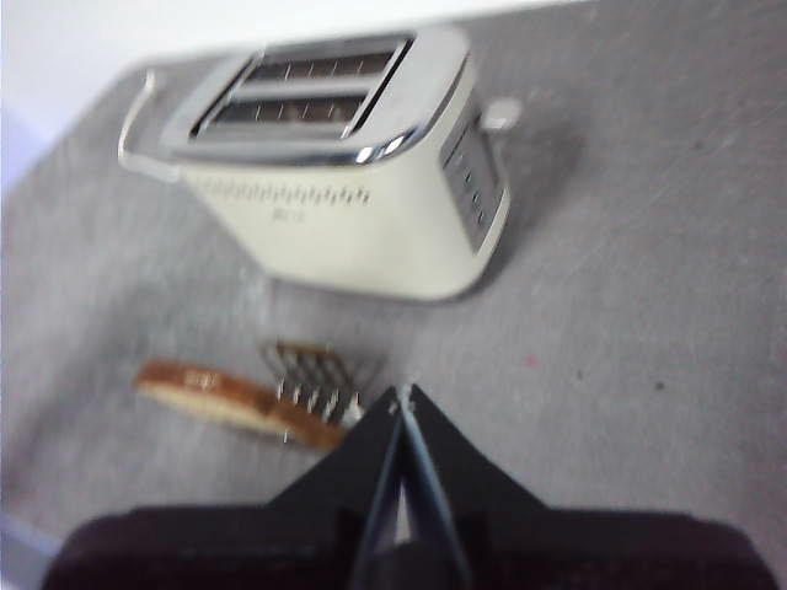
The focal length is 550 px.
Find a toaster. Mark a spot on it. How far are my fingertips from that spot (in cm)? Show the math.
Where the fingertips would meet: at (407, 426), depth ≈ 12.3 cm
Toaster: at (342, 156), depth ≈ 35.9 cm
Ahead = object depth - fingertip depth = 35.9 - 12.3 = 23.6 cm
Right of the fingertips ≈ -4.0 cm
Down from the fingertips ≈ -11.8 cm
Straight-line distance = √(ahead² + right² + down²) = √(23.6² + (-4.0)² + (-11.8)²) = 26.7 cm
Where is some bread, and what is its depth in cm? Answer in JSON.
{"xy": [212, 393], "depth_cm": 32.9}
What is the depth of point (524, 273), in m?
0.48
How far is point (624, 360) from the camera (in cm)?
40.2
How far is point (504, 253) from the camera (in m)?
0.50
